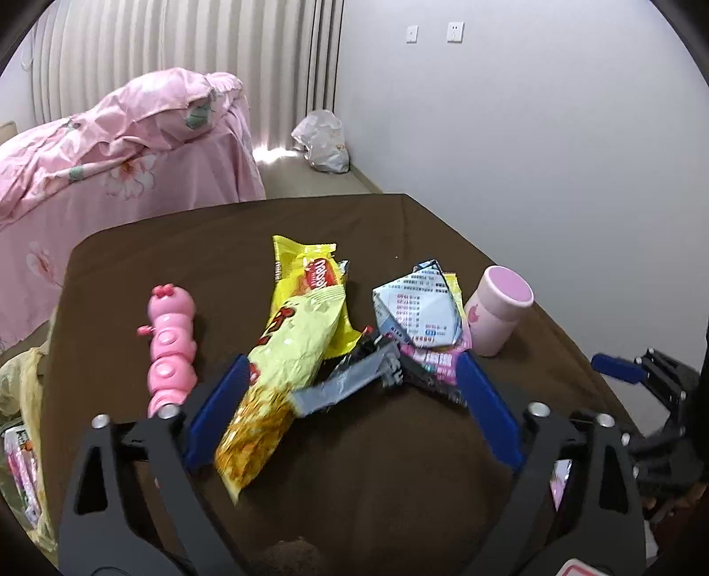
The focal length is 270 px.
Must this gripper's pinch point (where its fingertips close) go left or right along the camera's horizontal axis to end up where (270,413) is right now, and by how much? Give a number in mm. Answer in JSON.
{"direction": "left", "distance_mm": 42}

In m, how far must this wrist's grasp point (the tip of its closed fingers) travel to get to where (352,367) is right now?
0.03

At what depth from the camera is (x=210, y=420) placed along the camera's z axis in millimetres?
70

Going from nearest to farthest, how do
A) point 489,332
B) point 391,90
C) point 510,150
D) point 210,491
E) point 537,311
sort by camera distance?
1. point 210,491
2. point 489,332
3. point 537,311
4. point 510,150
5. point 391,90

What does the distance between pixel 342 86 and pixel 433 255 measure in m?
1.90

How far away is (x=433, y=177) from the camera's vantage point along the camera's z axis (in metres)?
1.01

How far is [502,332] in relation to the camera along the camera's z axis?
0.654 feet

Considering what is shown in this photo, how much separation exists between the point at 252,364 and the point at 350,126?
1.87 m

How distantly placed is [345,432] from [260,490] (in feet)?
0.22

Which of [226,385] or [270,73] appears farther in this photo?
[270,73]

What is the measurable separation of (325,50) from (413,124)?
1249 millimetres

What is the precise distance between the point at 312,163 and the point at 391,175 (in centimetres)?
62.6

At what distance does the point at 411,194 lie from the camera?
46.39 inches

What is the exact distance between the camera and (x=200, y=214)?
31.3 centimetres

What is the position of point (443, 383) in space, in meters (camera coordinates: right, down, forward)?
(0.067, 0.072, 0.178)

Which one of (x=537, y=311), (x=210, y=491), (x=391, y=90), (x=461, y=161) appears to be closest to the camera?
(x=210, y=491)

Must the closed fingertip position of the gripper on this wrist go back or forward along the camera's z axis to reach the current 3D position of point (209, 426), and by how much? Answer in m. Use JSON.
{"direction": "back", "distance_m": 0.062}

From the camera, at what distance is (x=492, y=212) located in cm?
77.2

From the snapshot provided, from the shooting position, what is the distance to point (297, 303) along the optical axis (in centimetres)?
19.3

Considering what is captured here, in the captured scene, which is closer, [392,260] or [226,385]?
[226,385]

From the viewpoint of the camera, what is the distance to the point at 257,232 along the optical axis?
0.30 metres

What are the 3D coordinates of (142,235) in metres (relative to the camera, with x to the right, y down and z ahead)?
(-0.262, -0.060, 0.264)

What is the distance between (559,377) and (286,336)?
0.26m

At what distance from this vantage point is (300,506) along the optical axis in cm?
11.2

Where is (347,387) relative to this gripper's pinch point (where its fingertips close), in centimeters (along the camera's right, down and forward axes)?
(-0.2, 2.7, 2.2)

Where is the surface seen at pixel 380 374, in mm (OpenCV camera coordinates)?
(19, 58, 164)

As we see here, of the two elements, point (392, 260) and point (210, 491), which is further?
point (392, 260)
